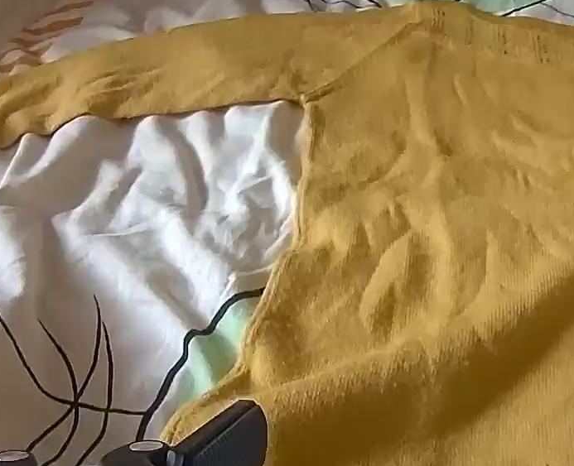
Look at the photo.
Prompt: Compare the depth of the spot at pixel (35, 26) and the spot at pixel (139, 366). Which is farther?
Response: The spot at pixel (35, 26)

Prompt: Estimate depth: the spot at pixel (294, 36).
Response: 48.0 centimetres

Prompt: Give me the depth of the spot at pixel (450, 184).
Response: 33.4 centimetres

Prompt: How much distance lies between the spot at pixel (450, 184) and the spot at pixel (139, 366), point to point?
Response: 19.0 centimetres

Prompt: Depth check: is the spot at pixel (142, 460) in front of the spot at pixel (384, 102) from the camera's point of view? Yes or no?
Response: Yes

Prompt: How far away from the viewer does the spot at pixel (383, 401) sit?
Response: 22.9 centimetres

